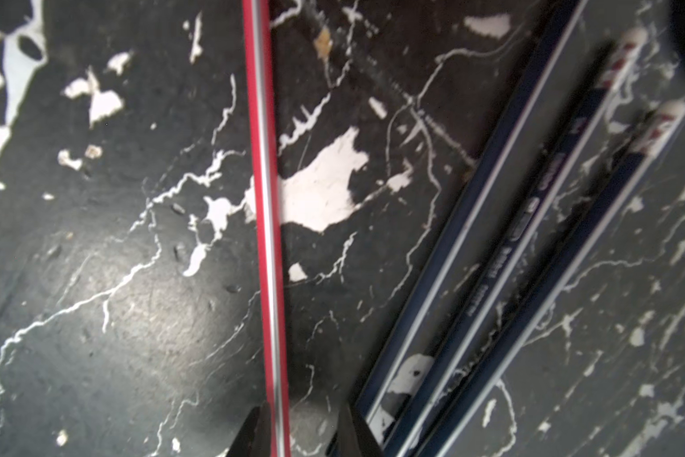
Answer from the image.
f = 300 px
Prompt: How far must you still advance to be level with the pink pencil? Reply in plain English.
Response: 1.3 cm from the fingertips.

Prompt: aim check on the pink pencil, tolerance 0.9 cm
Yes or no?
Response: no

